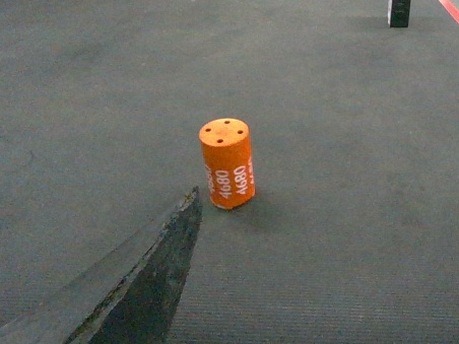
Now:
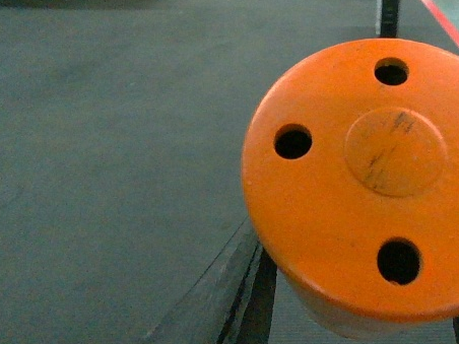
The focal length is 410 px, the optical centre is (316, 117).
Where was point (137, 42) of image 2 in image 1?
[149, 26]
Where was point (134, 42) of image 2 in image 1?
[146, 26]
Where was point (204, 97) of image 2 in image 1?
[215, 77]
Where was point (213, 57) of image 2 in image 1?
[224, 41]
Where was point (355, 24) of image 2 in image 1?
[367, 15]
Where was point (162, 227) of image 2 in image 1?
[172, 194]
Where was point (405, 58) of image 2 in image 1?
moved
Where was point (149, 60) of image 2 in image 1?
[161, 42]
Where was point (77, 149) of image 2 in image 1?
[88, 121]
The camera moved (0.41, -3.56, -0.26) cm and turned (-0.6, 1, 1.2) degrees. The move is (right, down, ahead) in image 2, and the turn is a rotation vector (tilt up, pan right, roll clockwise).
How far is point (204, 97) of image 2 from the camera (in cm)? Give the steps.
Same point in image 1: (215, 77)
Lens distortion: small
Corrected for the turn = (215, 77) rotated by (0.6, -1, -1.2) degrees = (206, 75)
Parallax in y = 75 - 97 = -22 px
Pixels from centre = 75 - 117 = -42 px
Depth = (focal length * move down - pixels from centre * move ahead) / parallax = (410 * (-3.56) - (-42) * (-0.26)) / (-22) = (-1459.6 - 10.92) / (-22) = -1470.52 / (-22) = 66.8 cm
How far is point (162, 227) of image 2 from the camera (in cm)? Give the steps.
Same point in image 1: (172, 194)
Lens distortion: small
Corrected for the turn = (172, 194) rotated by (0.6, -1, -1.2) degrees = (166, 193)
Parallax in y = 193 - 227 = -34 px
Pixels from centre = 193 - 117 = 76 px
Depth = (focal length * move down - pixels from centre * move ahead) / parallax = (410 * (-3.56) - 76 * (-0.26)) / (-34) = (-1459.6 - (-19.76)) / (-34) = -1439.84 / (-34) = 42.3 cm
